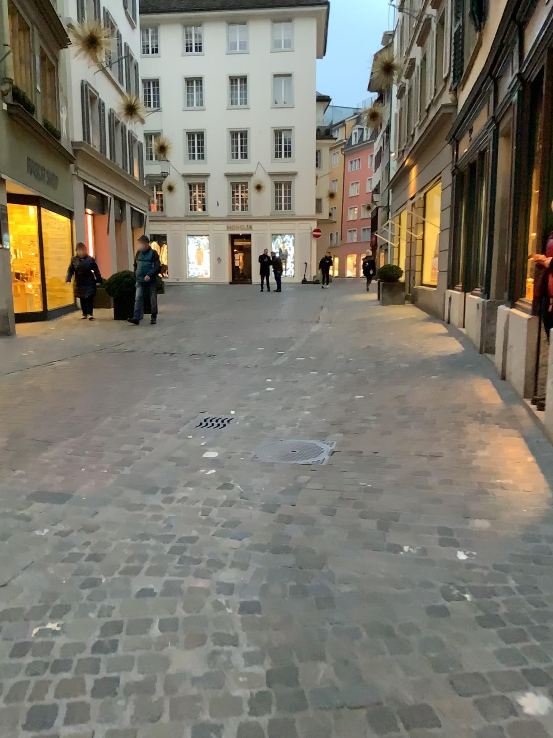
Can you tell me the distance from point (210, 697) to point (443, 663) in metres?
0.71

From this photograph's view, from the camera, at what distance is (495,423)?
4434mm

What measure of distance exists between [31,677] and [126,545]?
852 millimetres

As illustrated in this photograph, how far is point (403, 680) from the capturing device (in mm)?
1809

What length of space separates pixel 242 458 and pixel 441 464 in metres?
1.21

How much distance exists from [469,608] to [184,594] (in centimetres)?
104

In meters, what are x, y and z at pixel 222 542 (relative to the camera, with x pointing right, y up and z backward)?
(-0.24, -0.80, -2.72)

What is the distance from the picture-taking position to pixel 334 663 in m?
1.90

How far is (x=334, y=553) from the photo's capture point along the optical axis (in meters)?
2.59

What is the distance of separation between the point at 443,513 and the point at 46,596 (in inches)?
70.9

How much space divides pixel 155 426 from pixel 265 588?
2.38m

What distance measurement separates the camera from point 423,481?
3367 millimetres

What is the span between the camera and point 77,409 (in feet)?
16.3

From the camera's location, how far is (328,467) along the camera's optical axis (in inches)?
143

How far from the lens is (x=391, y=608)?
217cm

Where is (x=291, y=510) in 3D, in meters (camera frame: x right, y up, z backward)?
(0.08, -0.74, -3.04)

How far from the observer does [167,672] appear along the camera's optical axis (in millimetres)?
1878

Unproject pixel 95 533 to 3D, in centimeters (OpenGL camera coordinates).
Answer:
(-83, -80, -283)
